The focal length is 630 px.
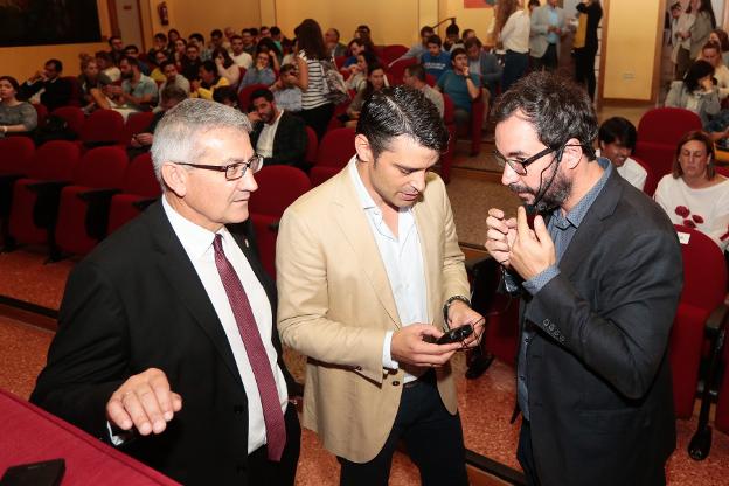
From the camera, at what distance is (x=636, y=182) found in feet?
13.7

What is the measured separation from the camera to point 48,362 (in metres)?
1.42

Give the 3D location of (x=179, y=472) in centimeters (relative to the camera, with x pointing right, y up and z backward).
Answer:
(-44, -55, -152)

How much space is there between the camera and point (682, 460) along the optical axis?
2676mm

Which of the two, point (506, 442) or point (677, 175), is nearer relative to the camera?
point (506, 442)

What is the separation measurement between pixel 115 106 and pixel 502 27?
535cm

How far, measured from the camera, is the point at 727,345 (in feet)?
8.70

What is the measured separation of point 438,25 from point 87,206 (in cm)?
871

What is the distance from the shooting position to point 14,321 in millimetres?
4234

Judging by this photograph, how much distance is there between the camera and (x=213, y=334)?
59.0 inches

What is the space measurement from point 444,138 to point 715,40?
6.26 m

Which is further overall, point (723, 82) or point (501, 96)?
point (723, 82)

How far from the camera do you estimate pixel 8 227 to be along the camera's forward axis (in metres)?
5.50

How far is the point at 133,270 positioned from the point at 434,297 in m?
0.86

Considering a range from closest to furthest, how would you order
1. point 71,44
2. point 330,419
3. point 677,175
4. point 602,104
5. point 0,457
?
point 0,457 < point 330,419 < point 677,175 < point 602,104 < point 71,44

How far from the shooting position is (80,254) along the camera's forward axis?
507cm

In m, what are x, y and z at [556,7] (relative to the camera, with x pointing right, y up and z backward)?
(2.80, 3.43, -9.23)

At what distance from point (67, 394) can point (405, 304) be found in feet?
2.97

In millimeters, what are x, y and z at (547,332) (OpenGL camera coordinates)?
(420, -205, -1456)

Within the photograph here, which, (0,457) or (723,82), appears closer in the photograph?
(0,457)

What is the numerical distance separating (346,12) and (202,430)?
13.1 meters

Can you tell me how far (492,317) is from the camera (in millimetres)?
3383

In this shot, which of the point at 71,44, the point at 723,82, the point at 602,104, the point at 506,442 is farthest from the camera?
the point at 71,44
